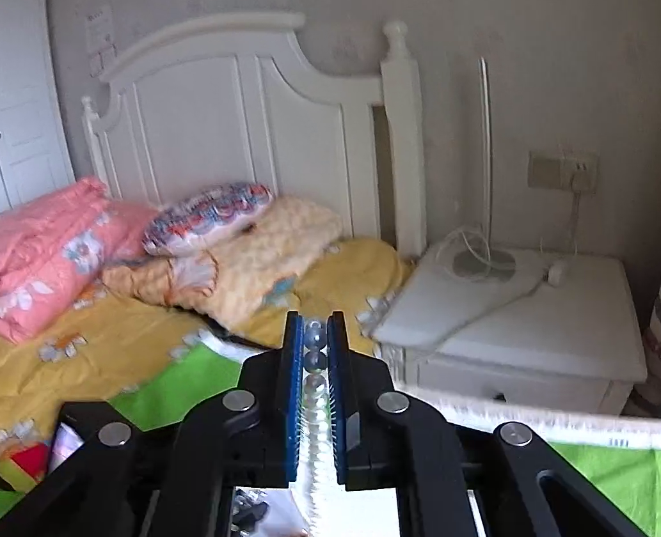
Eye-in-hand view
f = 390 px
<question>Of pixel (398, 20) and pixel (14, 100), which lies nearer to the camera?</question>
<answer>Pixel (398, 20).</answer>
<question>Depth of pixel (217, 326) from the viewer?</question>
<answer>83.6 centimetres.</answer>
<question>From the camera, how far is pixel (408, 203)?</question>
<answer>96.6 centimetres.</answer>
